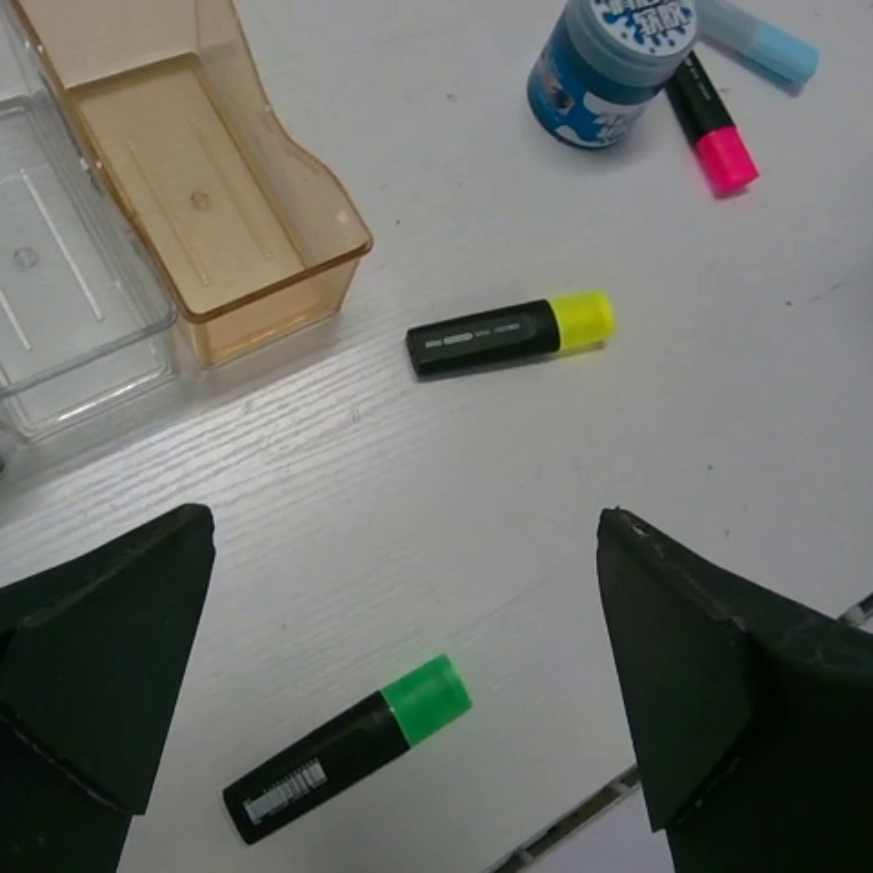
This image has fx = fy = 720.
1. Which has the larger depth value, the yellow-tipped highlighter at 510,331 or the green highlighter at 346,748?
yellow-tipped highlighter
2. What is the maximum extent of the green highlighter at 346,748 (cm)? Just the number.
10.5
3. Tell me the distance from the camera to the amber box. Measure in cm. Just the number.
27.2
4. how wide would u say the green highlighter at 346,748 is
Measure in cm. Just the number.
2.7
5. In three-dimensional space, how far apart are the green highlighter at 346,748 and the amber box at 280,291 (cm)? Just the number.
18.3
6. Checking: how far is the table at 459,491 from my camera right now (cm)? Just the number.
33.6
